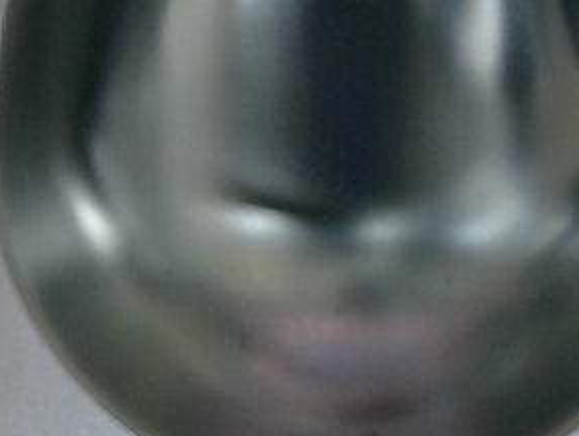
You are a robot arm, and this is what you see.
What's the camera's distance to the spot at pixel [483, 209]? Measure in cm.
13.3cm
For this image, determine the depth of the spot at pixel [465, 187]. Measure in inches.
5.2in
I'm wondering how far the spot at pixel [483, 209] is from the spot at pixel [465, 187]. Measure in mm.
4mm
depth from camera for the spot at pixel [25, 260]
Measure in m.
0.132m
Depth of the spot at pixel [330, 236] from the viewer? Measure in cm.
13.2cm
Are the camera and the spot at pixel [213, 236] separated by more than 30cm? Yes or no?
no
